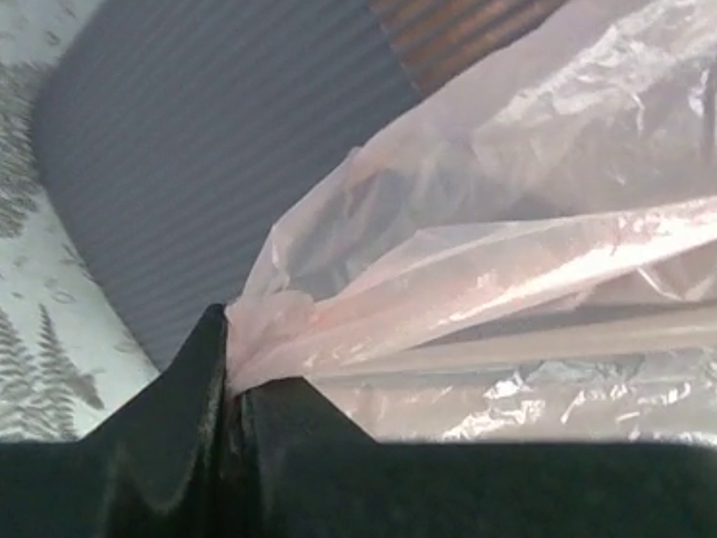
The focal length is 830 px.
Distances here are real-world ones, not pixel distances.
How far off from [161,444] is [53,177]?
0.283 meters

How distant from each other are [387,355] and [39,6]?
30.7 centimetres

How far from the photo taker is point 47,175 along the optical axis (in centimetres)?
34.1

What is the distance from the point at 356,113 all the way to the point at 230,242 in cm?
7.8

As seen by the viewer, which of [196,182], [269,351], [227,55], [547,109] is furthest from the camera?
[196,182]

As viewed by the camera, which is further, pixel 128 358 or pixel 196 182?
pixel 128 358

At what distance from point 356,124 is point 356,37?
0.94 inches

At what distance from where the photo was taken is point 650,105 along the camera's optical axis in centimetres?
15.5

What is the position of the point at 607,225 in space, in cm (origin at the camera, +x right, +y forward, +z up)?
(4.2, 14.8, 0.8)

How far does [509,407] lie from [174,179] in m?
0.169

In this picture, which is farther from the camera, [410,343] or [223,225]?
[223,225]

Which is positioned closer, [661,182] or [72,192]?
[661,182]

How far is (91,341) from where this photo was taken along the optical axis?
0.343 m

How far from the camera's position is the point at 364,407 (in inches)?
5.57

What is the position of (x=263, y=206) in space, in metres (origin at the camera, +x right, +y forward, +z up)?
(-0.031, 0.264, 0.020)

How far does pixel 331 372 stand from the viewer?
13.3 cm

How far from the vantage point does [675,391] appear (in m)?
0.164

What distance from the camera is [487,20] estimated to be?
0.199 metres

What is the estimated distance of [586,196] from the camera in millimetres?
154

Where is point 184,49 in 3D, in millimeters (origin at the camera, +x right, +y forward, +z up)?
(-57, 260, 71)

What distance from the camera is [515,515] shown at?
3.4cm

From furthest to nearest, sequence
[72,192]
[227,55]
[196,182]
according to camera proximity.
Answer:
1. [72,192]
2. [196,182]
3. [227,55]

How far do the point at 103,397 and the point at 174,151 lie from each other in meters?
0.120
